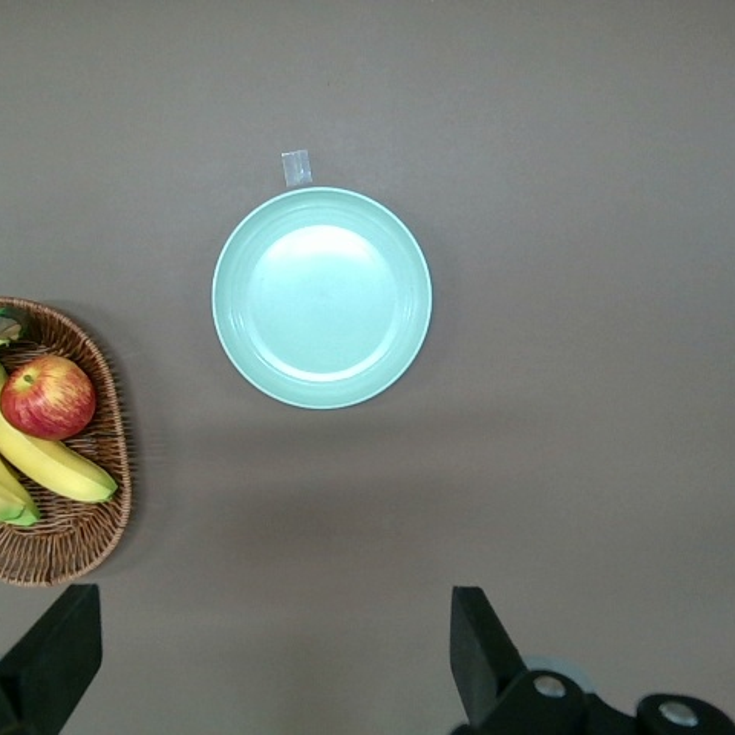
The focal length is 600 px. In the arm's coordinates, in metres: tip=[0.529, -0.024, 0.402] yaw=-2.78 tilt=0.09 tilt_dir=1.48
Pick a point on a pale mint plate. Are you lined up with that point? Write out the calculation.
Pale mint plate: at (322, 294)
Going straight down, the gripper lands at: (322, 367)
Offset right in the picture ≈ 0.001 m
Offset up in the picture ≈ 0.068 m
Picture right, in the arm's axes = (cos(yaw), sin(yaw)) = (cos(-2.78), sin(-2.78)) = (-0.935, -0.354)
Picture up, in the arm's axes = (-sin(yaw), cos(yaw)) = (0.354, -0.935)
Move = offset right × picture right + offset up × picture up = 0.001 × (-0.935, -0.354) + 0.068 × (0.354, -0.935) = (0.023, -0.064) m
Target = tip + move = (0.529, -0.024) + (0.023, -0.064) = (0.552, -0.088) m
Distance to move = √(0.023² + (-0.064)²) = 0.068 m
Lined up (within 0.02 m)? 0.068 ≥ 0.02, so no
